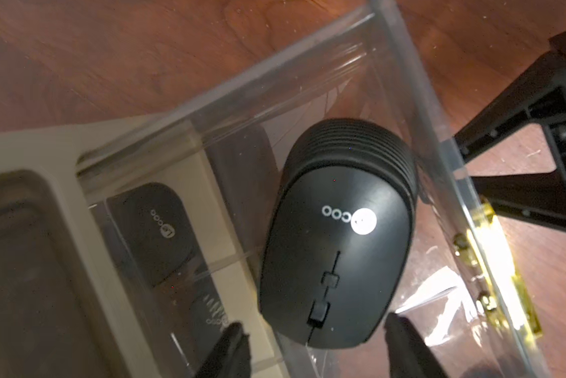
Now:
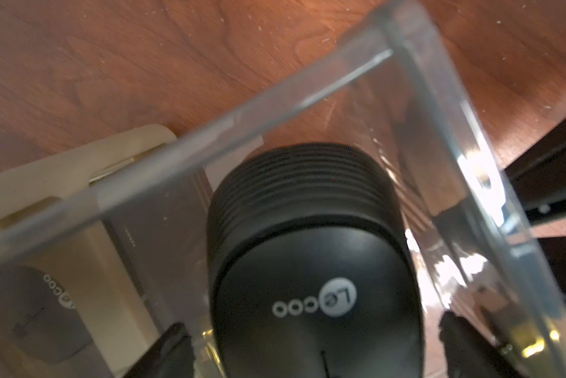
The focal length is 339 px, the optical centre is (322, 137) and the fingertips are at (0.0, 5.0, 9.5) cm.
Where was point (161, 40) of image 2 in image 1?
[221, 42]
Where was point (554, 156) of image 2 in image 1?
[501, 97]
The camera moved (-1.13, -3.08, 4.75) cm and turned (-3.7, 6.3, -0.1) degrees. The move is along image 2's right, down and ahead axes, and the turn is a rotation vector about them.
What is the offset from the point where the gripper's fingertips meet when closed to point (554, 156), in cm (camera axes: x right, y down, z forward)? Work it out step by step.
In image 1: (501, 97)
Lens distortion: small
Corrected for the turn = (501, 97) rotated by (3.7, -6.3, 0.1) degrees = (457, 77)
Parallax in x = 457 − 554 = -97 px
Pixels from centre = 457 − 322 = 135 px
Depth = (focal length × move right − pixels from centre × move ahead) ÷ parallax = (339 × (-1.13) − 135 × 4.75) ÷ (-97) = (-383.07 − 641.25) ÷ (-97) = -1024.32 ÷ (-97) = 10.6 cm
Right of the camera = (x − centre x) × depth ÷ focal length = (554 − 322) × 10.6 ÷ 339 = 7.3 cm
Down from the camera = (y − centre y) × depth ÷ focal length = (156 − 137) × 10.6 ÷ 339 = 0.6 cm
Offset = (right, down, depth) − fingertips = (7.3, 0.6, 10.6) − (0.0, 5.0, 9.5) = (7.3, -4.4, 1.1) cm
If I closed now, would that point be between the fingertips? no
